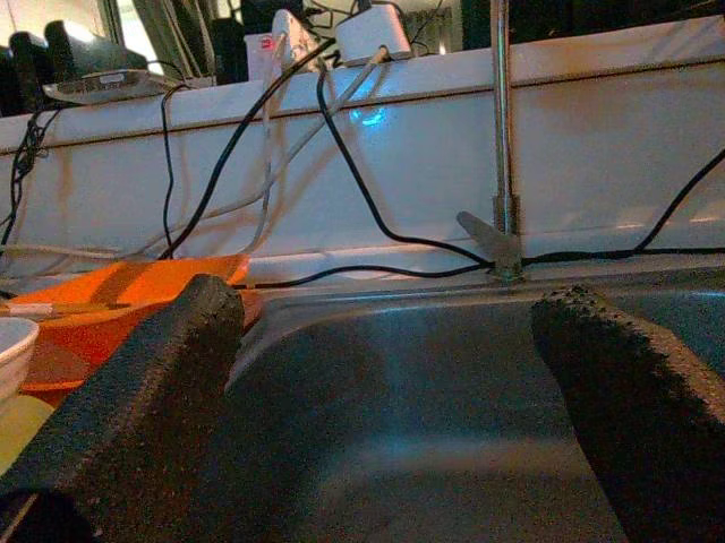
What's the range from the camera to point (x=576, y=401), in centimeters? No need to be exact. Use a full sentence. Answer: The range from the camera to point (x=576, y=401) is 9 centimeters.
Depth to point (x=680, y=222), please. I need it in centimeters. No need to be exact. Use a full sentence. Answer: From where the picture was taken, point (x=680, y=222) is about 48 centimeters away.
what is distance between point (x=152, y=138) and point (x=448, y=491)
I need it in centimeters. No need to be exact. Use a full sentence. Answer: distance from point (x=152, y=138) to point (x=448, y=491) is roughly 50 centimeters
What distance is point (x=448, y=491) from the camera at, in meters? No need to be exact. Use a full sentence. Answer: From where the picture was taken, point (x=448, y=491) is about 0.42 meters away.
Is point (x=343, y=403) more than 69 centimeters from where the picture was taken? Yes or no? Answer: No.
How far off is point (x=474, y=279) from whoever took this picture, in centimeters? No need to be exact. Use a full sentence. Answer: From where the picture was taken, point (x=474, y=279) is about 48 centimeters away.
